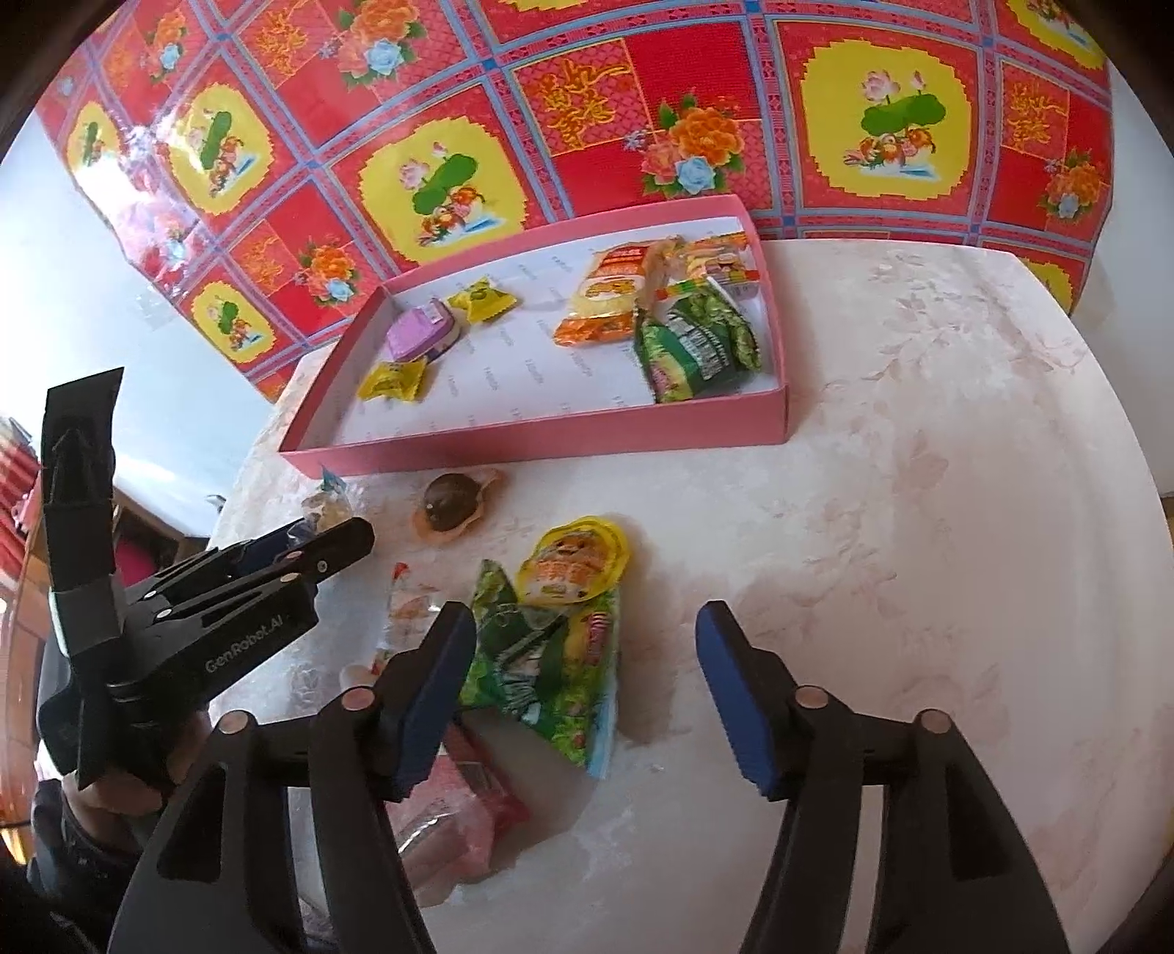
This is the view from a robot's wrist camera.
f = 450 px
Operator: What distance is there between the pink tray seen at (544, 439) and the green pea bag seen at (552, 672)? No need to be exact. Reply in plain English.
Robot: distance from the pink tray to the green pea bag is roughly 4 in
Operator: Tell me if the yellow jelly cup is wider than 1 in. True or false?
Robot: true
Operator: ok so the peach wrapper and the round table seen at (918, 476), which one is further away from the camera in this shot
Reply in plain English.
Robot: In this photo, of the peach wrapper and the round table, the more distant one is the peach wrapper.
